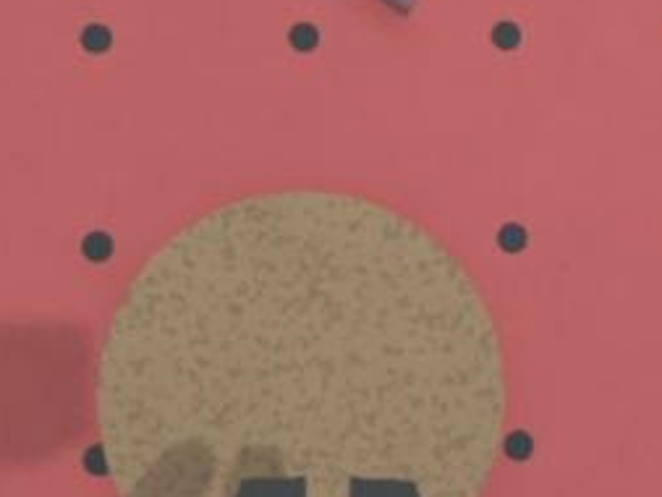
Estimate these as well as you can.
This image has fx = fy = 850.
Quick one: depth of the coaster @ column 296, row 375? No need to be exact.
20cm
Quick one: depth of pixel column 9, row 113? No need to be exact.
20cm
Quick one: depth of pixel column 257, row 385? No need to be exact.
20cm
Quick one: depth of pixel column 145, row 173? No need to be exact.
20cm
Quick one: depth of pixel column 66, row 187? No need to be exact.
20cm
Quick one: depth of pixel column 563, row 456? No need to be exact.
21cm
